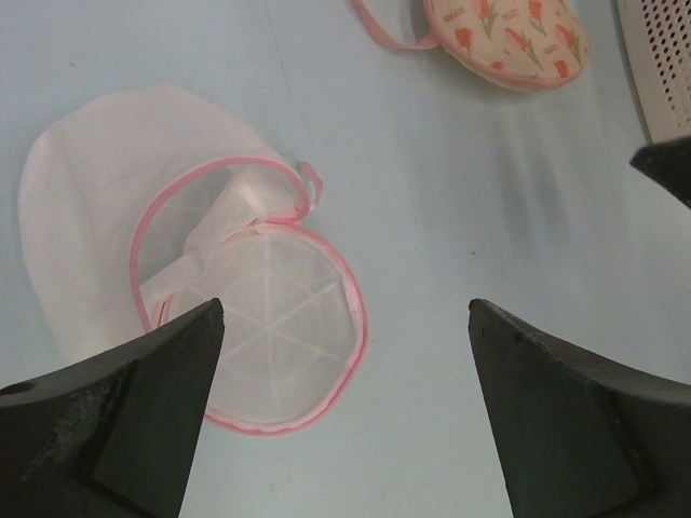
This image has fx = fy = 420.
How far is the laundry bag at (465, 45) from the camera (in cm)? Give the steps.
Real size ≈ 21.2 cm
Edges: (383, 45), (586, 45)
Apparent size = 586 − 383 = 203 px
Distance = focal length × real size ÷ apparent size = 420 × 21.2 ÷ 203 = 43.9 cm
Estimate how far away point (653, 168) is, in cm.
26.1
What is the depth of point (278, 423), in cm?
29.7
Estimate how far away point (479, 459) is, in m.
0.36
